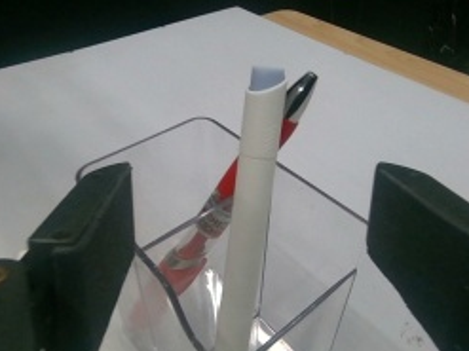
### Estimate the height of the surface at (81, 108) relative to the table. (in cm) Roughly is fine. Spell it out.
Zero centimetres.

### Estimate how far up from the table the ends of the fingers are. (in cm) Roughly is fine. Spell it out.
Twelve centimetres.

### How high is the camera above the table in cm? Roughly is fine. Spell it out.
Nineteen centimetres.

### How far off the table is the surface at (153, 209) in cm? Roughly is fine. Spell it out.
Seven centimetres.

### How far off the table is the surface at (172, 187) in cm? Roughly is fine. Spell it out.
Eight centimetres.

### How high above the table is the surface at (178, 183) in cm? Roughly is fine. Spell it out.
Eight centimetres.

